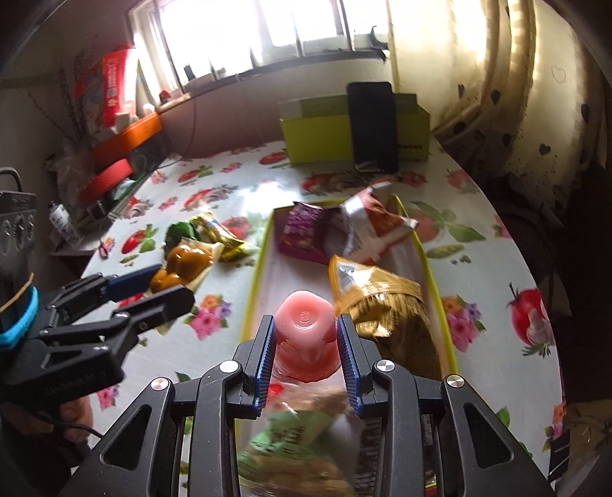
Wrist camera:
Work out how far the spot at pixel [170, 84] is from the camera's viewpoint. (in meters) approx. 0.591 m
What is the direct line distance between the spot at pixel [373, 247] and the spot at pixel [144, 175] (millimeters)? approx. 723 mm
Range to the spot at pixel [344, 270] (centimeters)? approx. 16.4 cm
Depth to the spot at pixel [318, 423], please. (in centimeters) approx. 10.3 cm
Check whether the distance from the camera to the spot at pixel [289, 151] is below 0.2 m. no
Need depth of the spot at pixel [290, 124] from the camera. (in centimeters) approx. 37.4 cm
